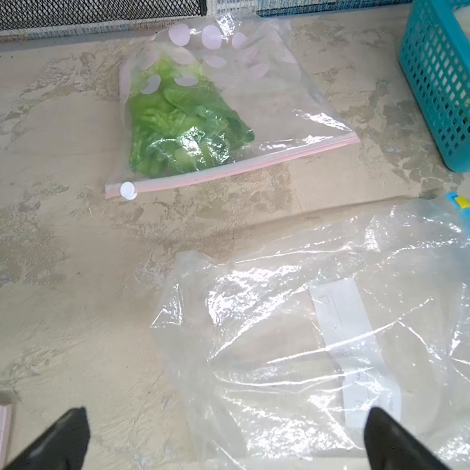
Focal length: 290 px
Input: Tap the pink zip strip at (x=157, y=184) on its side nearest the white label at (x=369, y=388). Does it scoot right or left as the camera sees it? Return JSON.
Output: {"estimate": "left"}
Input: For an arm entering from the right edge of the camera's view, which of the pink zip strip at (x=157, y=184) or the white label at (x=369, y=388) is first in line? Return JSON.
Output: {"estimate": "the white label"}
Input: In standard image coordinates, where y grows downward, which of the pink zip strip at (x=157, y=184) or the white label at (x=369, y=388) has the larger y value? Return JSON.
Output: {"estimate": "the white label"}
